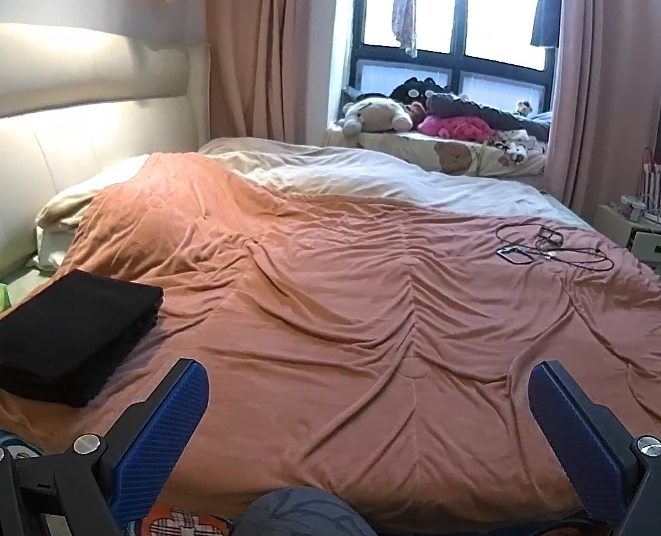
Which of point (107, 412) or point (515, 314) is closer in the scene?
point (107, 412)

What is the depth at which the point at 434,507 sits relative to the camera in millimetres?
360

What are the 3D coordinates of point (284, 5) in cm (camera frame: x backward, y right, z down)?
(-144.4, -22.7, -115.5)

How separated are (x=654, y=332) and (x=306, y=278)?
745 mm

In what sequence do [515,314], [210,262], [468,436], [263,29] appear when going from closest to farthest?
[468,436] → [515,314] → [210,262] → [263,29]

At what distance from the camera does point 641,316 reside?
652 mm

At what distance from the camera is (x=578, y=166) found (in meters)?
1.50

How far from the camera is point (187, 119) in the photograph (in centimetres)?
156.5

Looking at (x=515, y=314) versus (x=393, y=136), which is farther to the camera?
(x=393, y=136)

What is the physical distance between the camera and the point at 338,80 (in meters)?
1.83

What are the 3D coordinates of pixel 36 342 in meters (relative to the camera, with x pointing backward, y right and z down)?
(-0.432, -0.418, 0.110)

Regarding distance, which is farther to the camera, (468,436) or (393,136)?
(393,136)

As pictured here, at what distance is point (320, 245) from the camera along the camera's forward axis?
0.95 metres

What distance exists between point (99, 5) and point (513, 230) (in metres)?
1.55

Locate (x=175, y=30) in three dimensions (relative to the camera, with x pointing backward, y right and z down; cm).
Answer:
(-142.0, -71.7, -104.5)

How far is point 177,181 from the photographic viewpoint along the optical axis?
100.9 centimetres

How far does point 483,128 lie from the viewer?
173.8cm

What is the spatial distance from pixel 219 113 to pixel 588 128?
1.72 meters

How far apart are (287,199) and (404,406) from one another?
837 mm

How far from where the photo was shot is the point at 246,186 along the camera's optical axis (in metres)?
1.14

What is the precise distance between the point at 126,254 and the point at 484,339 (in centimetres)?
72.3

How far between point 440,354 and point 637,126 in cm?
169.6

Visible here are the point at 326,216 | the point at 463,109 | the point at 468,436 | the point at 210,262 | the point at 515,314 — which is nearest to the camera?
the point at 468,436
